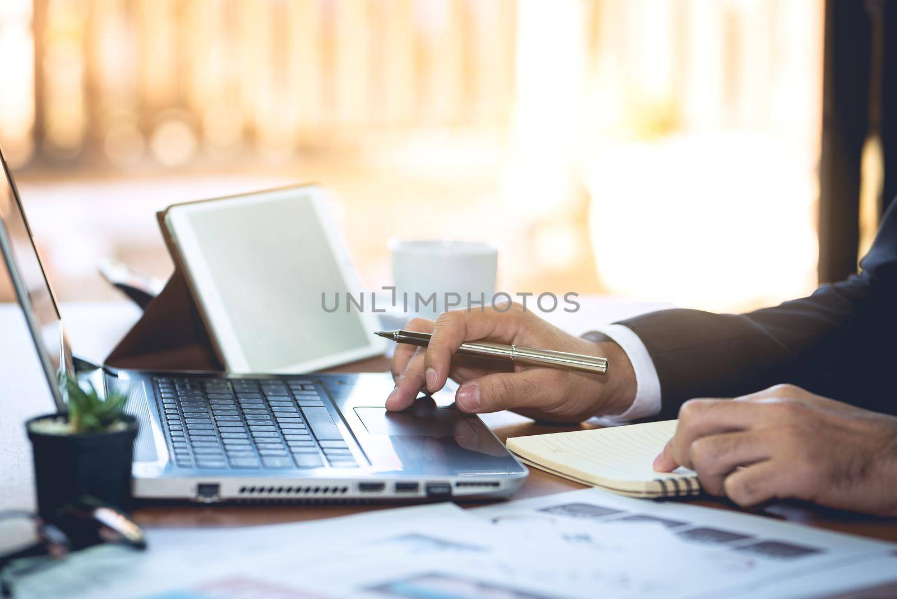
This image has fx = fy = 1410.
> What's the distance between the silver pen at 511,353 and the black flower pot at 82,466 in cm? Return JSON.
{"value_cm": 29.4}
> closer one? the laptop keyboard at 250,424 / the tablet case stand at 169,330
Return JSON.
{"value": "laptop keyboard"}
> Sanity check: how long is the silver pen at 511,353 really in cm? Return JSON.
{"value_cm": 14.3}
